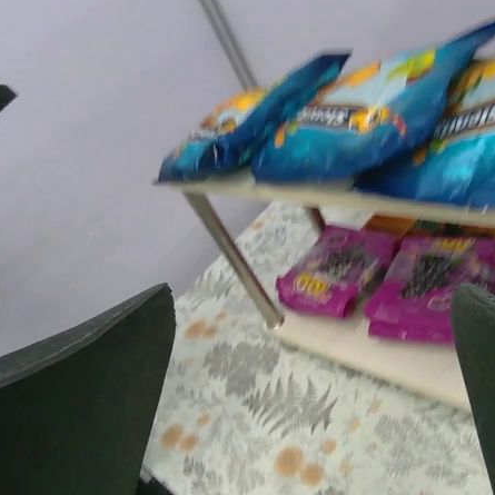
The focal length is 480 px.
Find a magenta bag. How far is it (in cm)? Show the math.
Position in the image: (343, 264)
Endpoints: (300, 311), (369, 231)
Apparent size = sqrt((369 - 300)**2 + (311 - 231)**2) = 106 px
Physical size ~ 15.2 cm
Distance from the camera = focal length * physical size / apparent size = 480 * 15.2 / 106 = 68.8 cm
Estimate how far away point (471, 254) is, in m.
0.601
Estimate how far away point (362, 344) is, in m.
0.640
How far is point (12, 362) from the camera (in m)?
0.085
